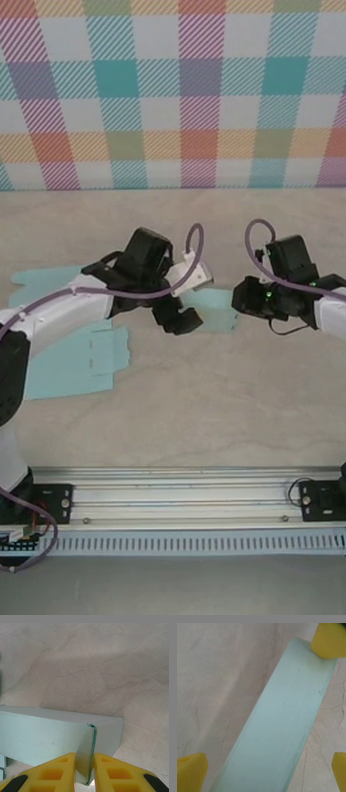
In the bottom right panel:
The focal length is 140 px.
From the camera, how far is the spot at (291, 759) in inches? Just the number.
3.6

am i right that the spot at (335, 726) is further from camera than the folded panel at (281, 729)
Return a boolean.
True

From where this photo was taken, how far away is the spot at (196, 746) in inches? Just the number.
8.4

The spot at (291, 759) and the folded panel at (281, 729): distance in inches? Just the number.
0.8

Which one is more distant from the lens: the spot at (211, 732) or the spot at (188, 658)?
spot at (188, 658)

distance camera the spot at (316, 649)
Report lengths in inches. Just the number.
4.1

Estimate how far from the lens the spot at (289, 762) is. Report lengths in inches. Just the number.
3.5

